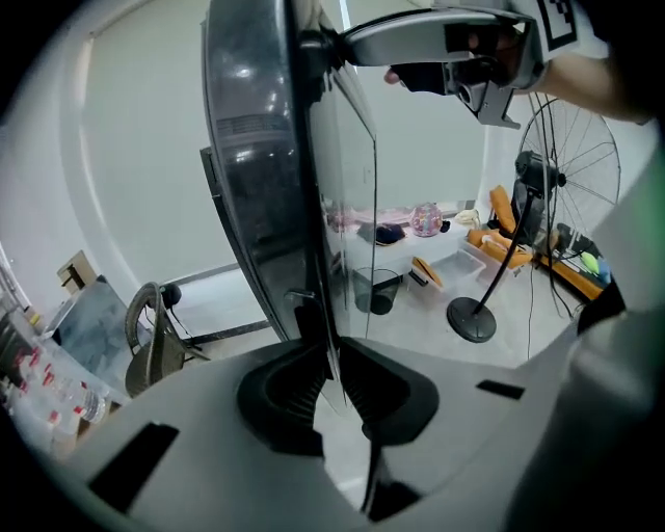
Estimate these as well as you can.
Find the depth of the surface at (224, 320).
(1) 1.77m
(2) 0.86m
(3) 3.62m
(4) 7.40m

(2)

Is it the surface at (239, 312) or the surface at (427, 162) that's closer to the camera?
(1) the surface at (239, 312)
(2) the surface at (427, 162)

(1)

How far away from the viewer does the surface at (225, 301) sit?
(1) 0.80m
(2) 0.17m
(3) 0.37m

(1)

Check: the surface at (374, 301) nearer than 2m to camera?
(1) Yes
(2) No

(1)

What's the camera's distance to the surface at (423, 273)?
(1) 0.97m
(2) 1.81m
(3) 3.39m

(1)

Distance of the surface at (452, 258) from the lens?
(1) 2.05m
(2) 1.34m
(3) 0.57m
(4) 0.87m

(2)

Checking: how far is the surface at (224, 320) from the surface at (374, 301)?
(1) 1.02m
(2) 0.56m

(1)

